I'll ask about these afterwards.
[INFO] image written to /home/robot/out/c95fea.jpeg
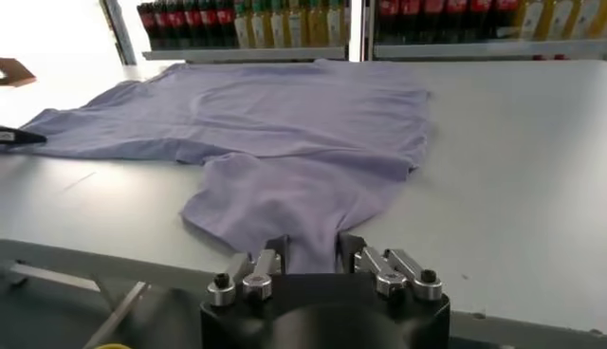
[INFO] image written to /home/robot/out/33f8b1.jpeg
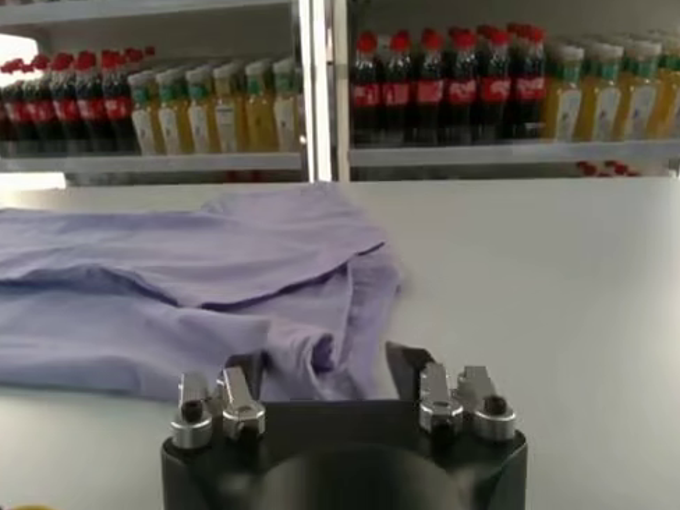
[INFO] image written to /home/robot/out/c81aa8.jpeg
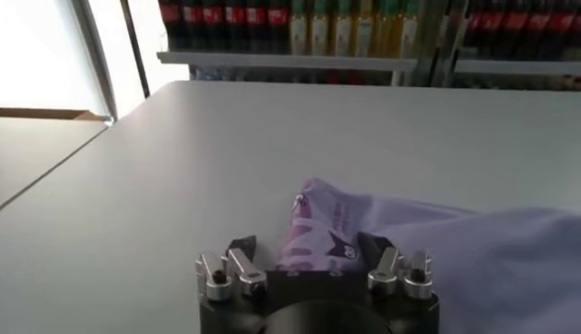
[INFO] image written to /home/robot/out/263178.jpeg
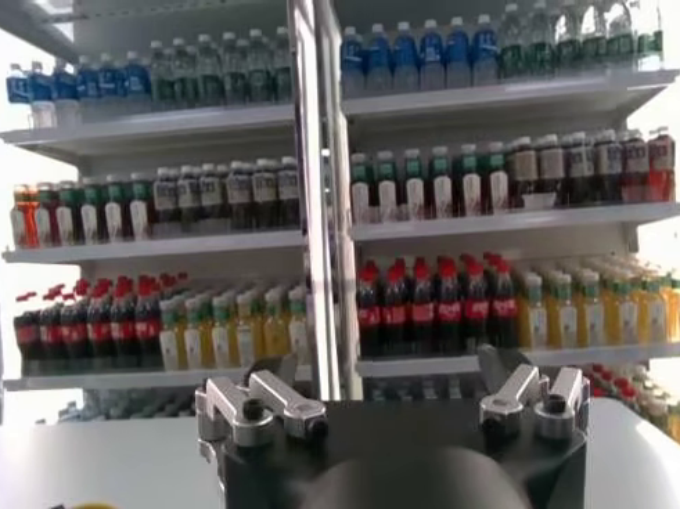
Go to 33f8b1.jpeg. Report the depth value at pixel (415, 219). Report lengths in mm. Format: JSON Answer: {"result_mm": 482}
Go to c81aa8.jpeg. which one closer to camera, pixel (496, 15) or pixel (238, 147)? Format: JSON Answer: {"result": "pixel (238, 147)"}
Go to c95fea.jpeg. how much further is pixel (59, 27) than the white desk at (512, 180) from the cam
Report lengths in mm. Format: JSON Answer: {"result_mm": 1658}
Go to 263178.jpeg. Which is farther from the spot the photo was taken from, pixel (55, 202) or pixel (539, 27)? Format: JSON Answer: {"result": "pixel (55, 202)"}
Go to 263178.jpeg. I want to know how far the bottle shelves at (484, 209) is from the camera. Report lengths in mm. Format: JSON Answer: {"result_mm": 1201}
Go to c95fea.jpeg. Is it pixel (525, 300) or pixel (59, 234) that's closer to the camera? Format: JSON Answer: {"result": "pixel (525, 300)"}
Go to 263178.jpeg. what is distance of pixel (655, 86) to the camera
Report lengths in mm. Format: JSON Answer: {"result_mm": 1131}
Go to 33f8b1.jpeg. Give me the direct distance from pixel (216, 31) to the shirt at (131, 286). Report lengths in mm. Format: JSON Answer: {"result_mm": 1198}
